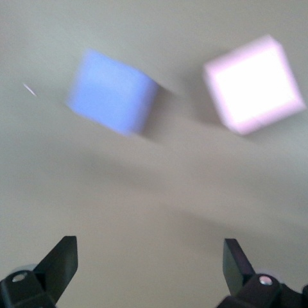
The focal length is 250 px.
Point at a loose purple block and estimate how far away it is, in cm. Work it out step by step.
Position in the image: (112, 94)
Endpoints: (99, 122), (126, 65)
Size in pixels = √((126 − 99)² + (122 − 65)²) = 63 px
Actual size ≈ 5.9 cm
Depth = focal length × actual size / size in pixels = 250 × 5.9 / 63 = 23.4 cm
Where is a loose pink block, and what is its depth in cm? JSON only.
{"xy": [252, 84], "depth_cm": 21.0}
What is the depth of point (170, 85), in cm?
28.3
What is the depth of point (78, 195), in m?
0.316
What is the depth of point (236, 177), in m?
0.288
